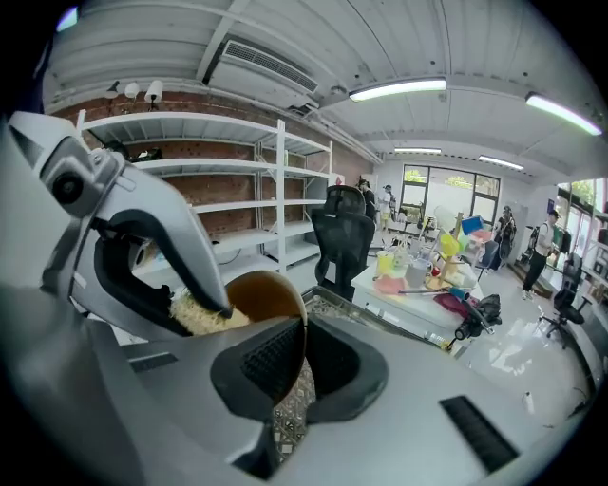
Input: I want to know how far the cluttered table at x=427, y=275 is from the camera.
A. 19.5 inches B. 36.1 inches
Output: A
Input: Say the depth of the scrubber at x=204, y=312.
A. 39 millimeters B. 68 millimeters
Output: B
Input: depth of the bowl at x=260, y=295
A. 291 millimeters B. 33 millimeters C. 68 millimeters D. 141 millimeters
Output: D
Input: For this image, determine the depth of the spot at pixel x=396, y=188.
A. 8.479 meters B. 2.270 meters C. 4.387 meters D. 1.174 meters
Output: C
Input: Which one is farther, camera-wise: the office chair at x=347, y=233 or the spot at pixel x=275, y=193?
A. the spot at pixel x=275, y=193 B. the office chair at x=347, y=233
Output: A
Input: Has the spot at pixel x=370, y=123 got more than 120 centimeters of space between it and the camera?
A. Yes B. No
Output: A
